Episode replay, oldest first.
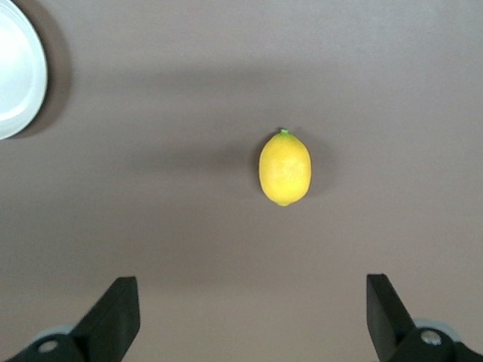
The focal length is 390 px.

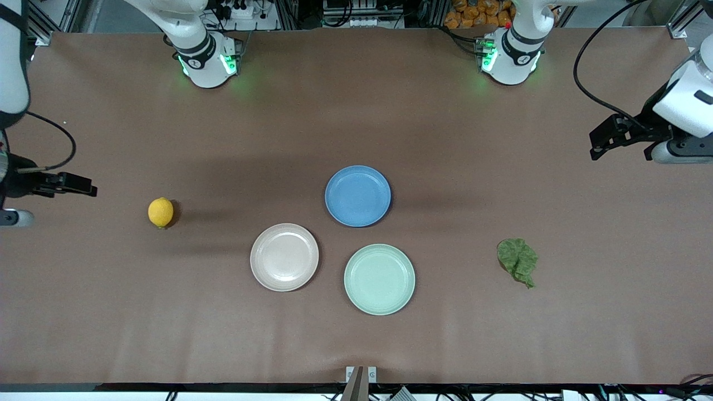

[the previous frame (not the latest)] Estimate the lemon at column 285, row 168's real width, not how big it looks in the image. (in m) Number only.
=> 0.074
